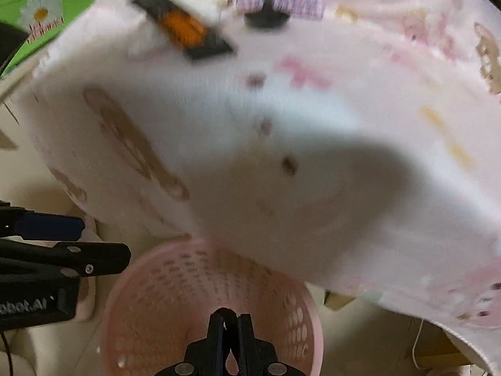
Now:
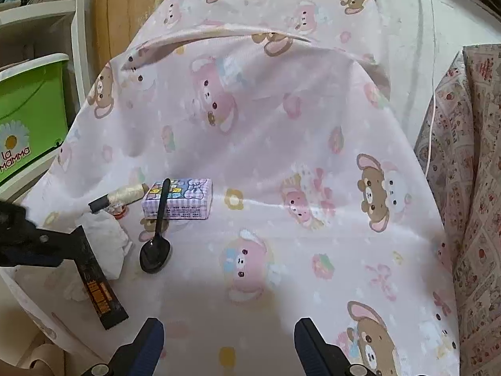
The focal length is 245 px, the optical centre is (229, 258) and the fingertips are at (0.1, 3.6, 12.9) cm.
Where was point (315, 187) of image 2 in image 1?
[439, 29]
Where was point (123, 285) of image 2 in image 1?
[222, 30]
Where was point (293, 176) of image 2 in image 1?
[418, 10]
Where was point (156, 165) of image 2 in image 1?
out of view
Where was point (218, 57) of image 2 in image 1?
out of view
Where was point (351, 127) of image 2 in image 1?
out of view
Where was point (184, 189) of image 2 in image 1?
out of view
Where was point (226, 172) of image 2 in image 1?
out of view
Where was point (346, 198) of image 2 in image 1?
[467, 56]
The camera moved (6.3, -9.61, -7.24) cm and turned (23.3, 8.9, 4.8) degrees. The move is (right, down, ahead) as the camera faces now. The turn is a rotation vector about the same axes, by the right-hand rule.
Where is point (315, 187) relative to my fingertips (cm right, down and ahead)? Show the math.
In image 1: (439, 29)
Lens distortion: too large to triangulate
Depth by eye ≈ 25.8 cm
Right of the camera ≈ 9.7 cm
Down from the camera ≈ -8.1 cm
From the fingertips = (right, down, depth) - fingertips = (9.7, -8.1, 25.8) - (0.1, 3.6, 12.9) = (9.6, -11.7, 12.9) cm
Between the fingers? no
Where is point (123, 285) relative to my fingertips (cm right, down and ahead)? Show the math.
In image 1: (222, 30)
Lens distortion: too large to triangulate
Depth by eye ≈ 20.1 cm
Right of the camera ≈ -9.4 cm
Down from the camera ≈ 2.4 cm
From the fingertips = (right, down, depth) - fingertips = (-9.4, 2.4, 20.1) - (0.1, 3.6, 12.9) = (-9.5, -1.2, 7.2) cm
Between the fingers? no
